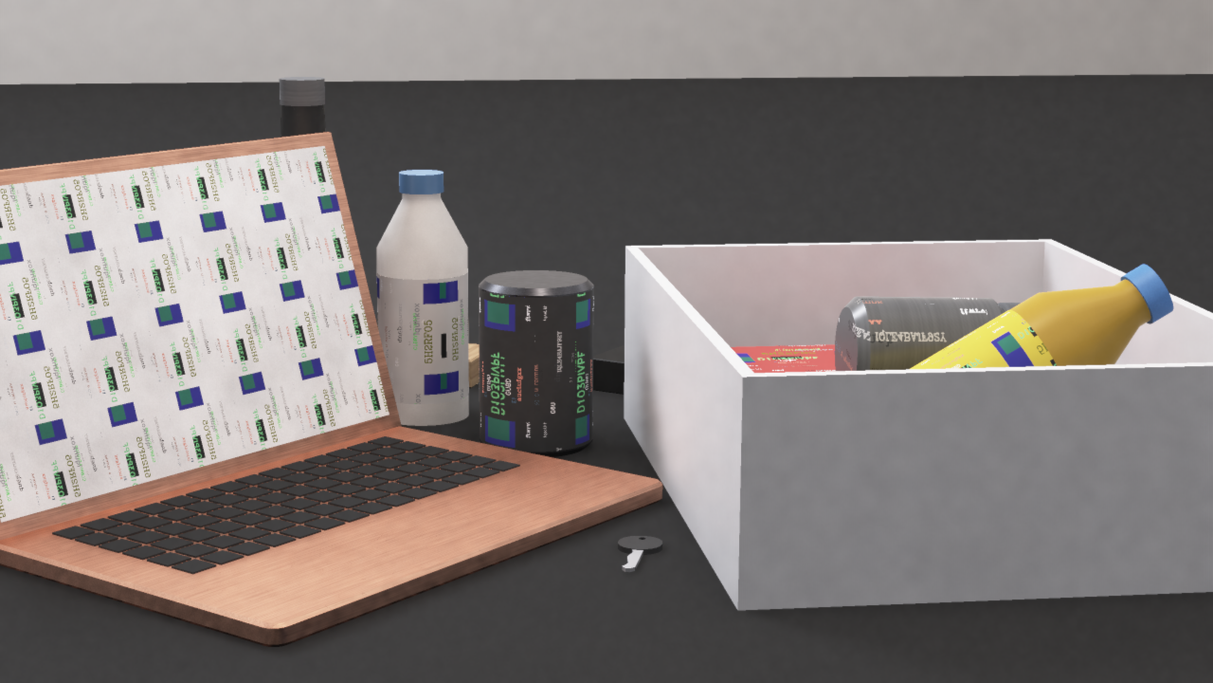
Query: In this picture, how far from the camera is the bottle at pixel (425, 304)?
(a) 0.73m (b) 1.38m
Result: (b)
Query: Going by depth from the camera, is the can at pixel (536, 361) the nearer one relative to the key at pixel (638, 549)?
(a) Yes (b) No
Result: (b)
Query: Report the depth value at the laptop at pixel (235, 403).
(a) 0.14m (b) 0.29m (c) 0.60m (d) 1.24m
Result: (d)
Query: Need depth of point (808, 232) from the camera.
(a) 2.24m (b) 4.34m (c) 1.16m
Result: (a)
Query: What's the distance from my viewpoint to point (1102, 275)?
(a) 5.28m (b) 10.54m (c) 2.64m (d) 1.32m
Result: (d)
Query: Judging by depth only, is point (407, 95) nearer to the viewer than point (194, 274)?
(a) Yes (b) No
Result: (b)
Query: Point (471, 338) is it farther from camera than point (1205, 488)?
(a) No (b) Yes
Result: (b)
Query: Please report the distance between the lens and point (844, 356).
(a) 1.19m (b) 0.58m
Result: (a)
